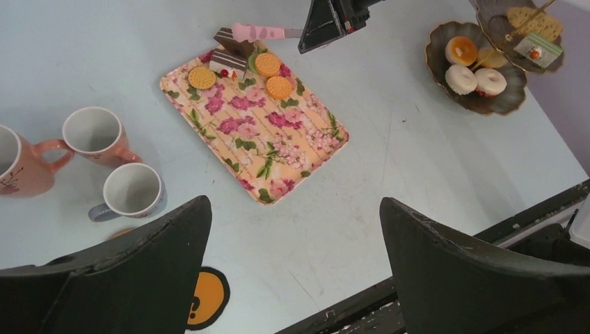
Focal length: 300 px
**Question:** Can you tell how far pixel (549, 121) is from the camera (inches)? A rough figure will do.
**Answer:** 27

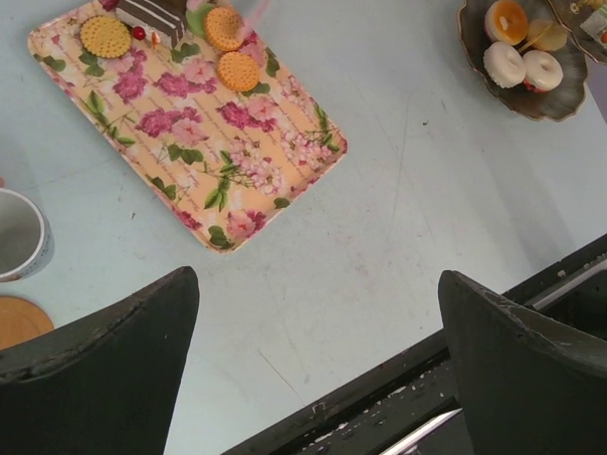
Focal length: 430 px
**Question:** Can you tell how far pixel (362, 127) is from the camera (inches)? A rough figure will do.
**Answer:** 22

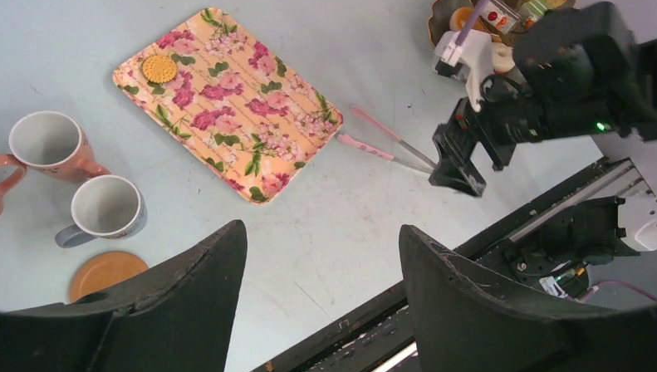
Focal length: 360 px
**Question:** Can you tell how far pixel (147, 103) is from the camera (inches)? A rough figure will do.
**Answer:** 20

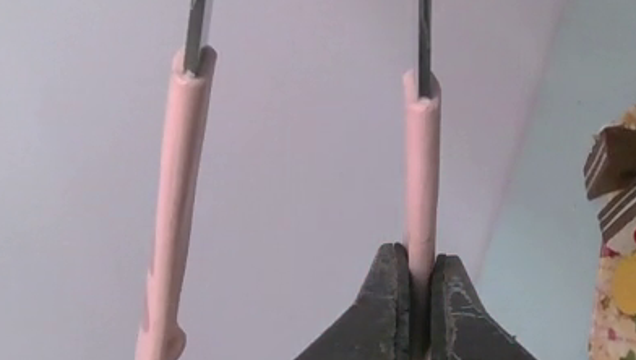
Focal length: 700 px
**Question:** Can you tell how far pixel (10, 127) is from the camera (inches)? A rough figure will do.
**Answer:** 26

